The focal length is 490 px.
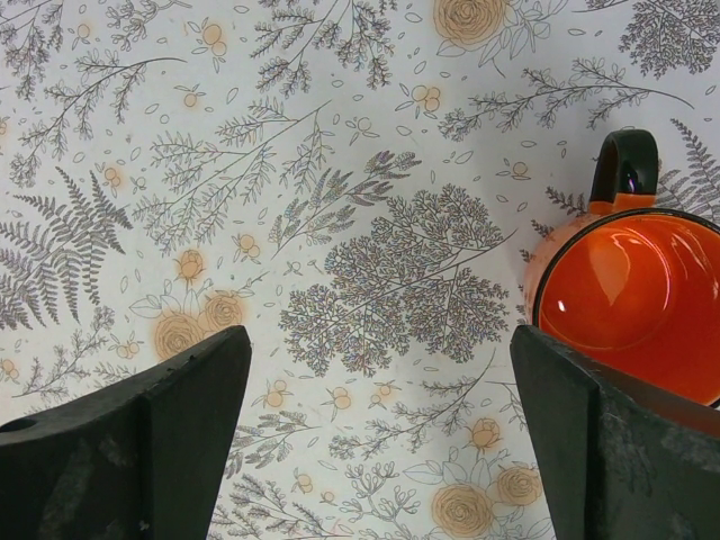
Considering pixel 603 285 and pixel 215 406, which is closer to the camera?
pixel 215 406

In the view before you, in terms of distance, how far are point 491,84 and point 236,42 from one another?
0.516 ft

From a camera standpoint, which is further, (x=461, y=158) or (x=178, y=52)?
(x=178, y=52)

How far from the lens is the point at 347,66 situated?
288 mm

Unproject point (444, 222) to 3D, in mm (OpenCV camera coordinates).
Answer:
(50, -28, 286)

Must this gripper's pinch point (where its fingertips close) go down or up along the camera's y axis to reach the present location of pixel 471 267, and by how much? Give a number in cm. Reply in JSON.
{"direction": "up", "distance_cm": 2.2}

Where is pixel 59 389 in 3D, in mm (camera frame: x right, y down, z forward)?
(-227, 91, 375)

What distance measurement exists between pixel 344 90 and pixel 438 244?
0.351 feet

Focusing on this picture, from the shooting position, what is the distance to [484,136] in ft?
0.899

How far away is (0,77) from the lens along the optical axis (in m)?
0.350

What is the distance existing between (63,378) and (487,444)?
31.2cm

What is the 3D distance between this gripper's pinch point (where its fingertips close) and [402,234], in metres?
0.151

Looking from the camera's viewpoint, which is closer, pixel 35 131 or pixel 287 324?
pixel 287 324

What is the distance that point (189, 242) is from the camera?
33.0 cm

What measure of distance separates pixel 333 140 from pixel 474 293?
12.5 cm

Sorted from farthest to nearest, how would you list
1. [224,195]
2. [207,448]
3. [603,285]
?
[224,195] → [603,285] → [207,448]

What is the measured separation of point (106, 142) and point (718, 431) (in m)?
0.366

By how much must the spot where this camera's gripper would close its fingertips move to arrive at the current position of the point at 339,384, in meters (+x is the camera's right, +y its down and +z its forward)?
(-0.019, 0.054, 0.168)

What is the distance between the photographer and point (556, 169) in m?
0.267

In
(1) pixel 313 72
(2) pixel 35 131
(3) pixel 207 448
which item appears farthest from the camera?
(2) pixel 35 131

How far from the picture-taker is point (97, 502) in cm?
7.2

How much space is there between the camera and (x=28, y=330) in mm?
374

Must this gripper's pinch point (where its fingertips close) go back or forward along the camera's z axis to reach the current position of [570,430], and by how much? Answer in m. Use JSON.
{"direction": "back", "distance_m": 0.047}

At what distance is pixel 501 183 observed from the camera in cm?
27.5

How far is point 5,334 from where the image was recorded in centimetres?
38.0

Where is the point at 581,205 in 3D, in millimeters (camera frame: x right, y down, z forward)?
(123, -36, 265)

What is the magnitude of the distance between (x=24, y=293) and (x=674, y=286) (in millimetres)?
434
